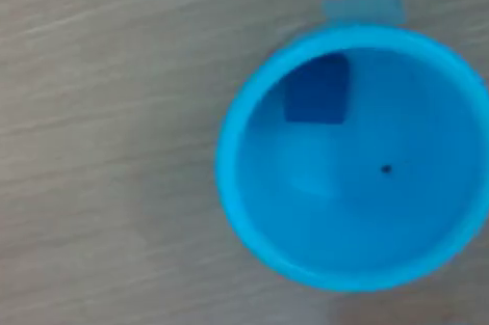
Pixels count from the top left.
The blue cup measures 10 centimeters across.
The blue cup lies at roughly 30 centimeters from the camera.
